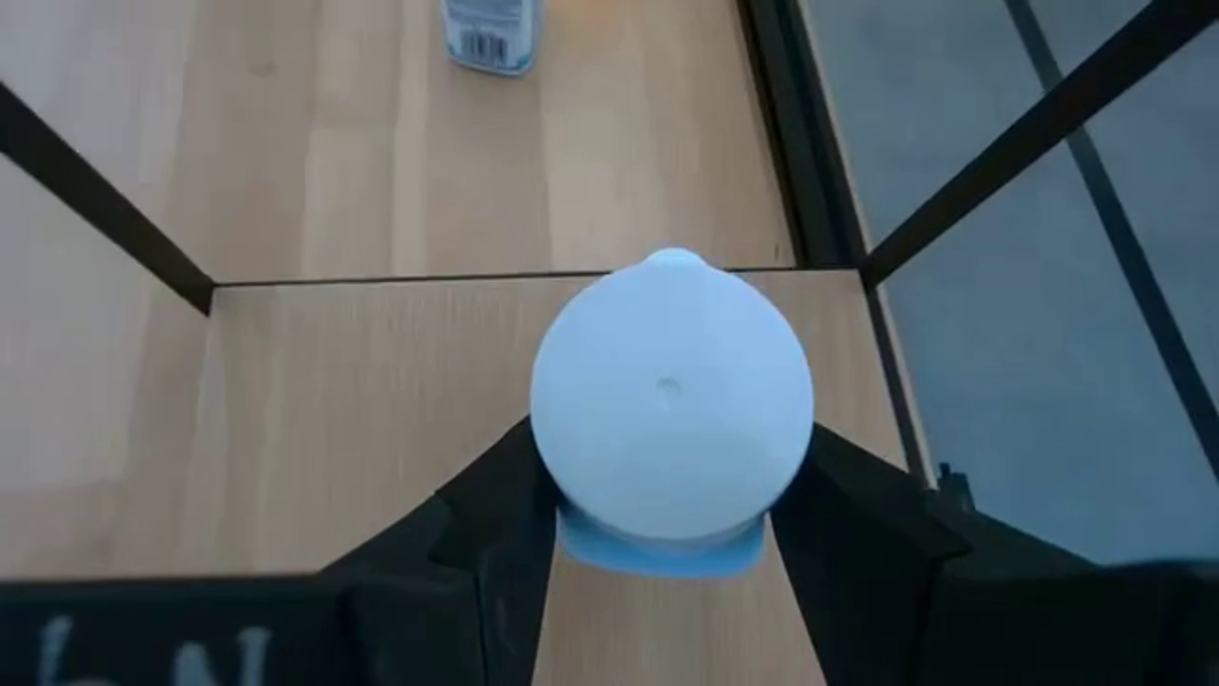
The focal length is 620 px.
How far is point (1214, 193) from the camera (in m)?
1.412
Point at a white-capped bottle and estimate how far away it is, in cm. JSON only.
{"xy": [671, 412], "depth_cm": 8.2}
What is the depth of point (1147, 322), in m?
1.262
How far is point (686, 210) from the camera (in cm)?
25.3
